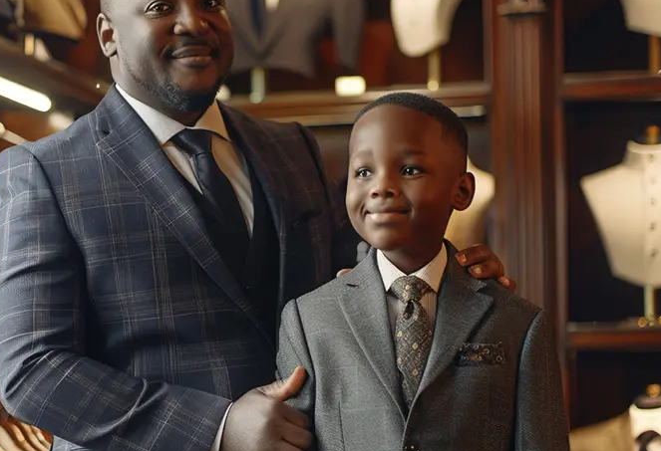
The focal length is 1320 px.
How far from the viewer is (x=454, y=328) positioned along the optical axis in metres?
1.64

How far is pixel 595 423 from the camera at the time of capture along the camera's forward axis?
4158mm

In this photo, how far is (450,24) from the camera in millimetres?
4117

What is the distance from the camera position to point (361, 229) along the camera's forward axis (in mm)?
1647

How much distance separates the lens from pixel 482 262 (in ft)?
5.96

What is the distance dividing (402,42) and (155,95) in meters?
2.35

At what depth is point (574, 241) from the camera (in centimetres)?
421

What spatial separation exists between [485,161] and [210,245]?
245cm

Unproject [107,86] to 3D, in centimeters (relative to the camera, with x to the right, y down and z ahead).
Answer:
(-63, -40, 372)

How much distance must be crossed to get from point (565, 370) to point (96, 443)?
248cm

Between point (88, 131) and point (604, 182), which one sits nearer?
point (88, 131)

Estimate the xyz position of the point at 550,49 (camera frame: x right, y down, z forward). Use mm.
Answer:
(657, -527, 3982)

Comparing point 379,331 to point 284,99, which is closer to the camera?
point 379,331

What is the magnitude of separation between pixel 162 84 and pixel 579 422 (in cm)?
260

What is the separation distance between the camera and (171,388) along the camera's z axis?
5.55 feet

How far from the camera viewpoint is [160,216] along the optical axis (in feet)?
5.88

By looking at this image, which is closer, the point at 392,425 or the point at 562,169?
the point at 392,425

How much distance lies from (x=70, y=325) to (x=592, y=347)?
2490mm

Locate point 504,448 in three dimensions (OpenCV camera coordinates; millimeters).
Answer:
(211, 271, 1619)

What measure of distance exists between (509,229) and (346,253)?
6.16 feet

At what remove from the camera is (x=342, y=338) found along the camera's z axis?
1.68 meters
